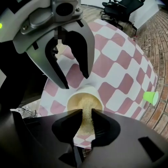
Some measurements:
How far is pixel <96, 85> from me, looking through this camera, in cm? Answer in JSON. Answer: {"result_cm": 18.9}
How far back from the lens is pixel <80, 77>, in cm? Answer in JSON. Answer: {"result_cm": 19.1}
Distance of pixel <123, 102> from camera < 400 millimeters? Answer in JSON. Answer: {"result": true}
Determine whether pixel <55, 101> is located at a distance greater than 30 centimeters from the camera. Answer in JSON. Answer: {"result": false}
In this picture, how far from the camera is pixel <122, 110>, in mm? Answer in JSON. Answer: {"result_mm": 187}
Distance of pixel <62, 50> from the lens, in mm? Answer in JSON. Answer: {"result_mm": 198}
